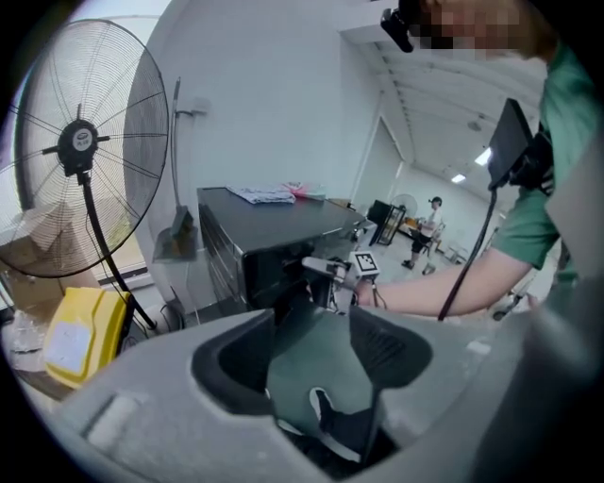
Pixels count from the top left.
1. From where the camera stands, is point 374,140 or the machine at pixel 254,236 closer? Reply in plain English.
The machine at pixel 254,236, it seems.
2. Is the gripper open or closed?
The gripper is open.
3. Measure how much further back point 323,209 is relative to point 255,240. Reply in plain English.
Point 323,209 is 0.319 metres farther back.
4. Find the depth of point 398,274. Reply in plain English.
Around 2.652 metres.
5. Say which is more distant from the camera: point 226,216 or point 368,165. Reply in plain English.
Point 368,165 is further away.
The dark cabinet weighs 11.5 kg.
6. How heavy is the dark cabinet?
The dark cabinet weighs 11.5 kg.
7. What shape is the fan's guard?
The fan's guard is round.
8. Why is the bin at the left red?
The bin at the left is actually yellow, not red.
